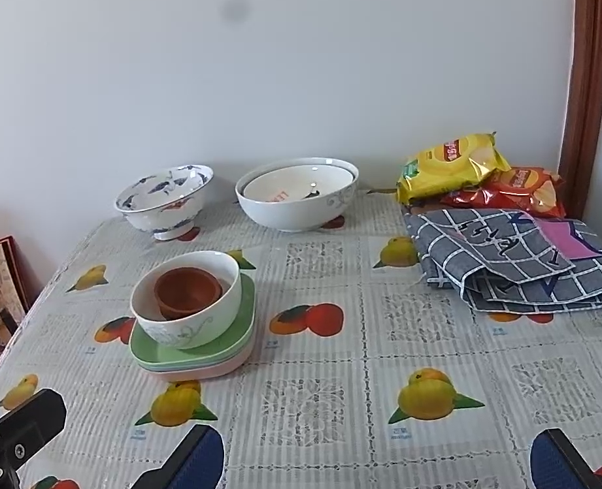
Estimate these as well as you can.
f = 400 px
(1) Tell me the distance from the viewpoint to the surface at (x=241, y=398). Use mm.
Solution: It's 362 mm away.
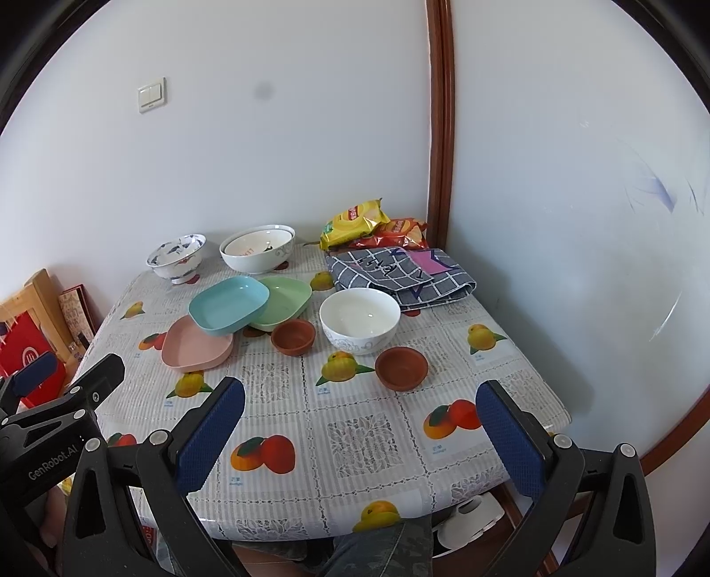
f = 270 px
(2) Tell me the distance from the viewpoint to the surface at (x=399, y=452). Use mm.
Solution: It's 289 mm away.
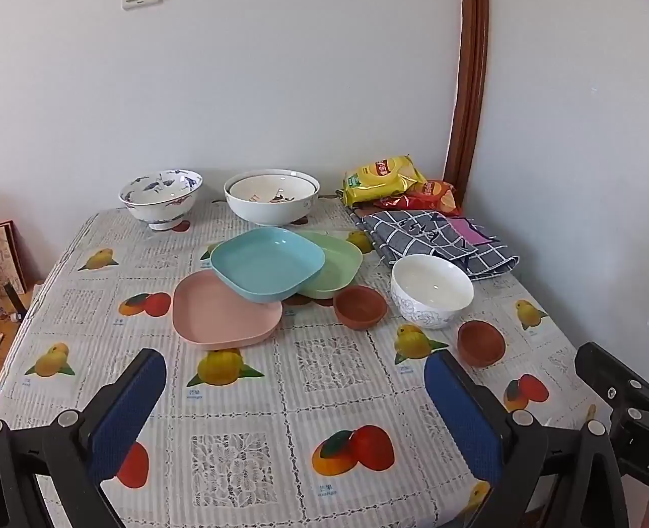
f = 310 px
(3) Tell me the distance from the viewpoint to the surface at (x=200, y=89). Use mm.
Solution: It's 559 mm away.
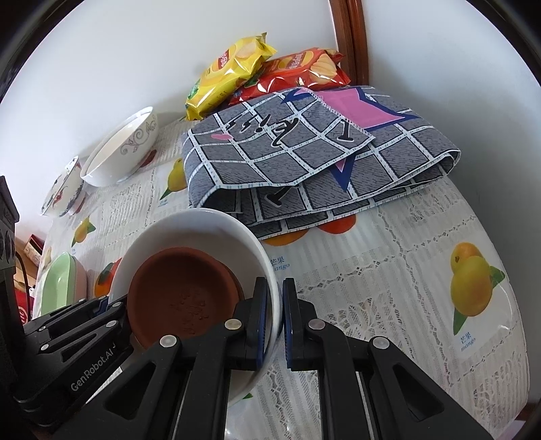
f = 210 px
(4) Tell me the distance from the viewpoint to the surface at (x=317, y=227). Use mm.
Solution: It's 171 mm away.
